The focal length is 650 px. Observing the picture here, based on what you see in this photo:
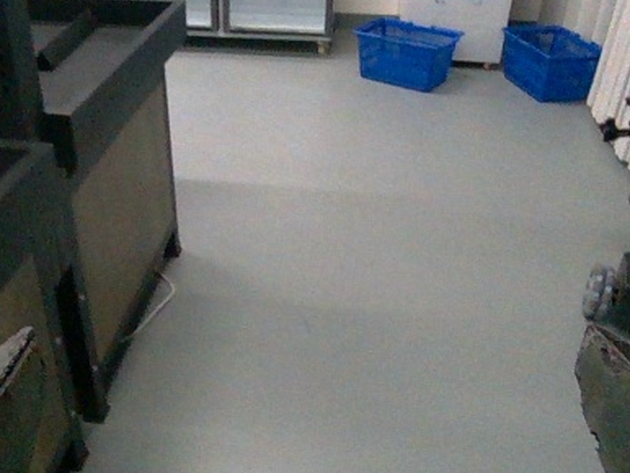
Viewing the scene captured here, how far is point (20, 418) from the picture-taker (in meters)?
0.089

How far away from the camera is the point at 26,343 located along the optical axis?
93mm

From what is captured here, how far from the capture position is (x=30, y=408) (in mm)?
93

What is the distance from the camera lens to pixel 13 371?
8.7cm
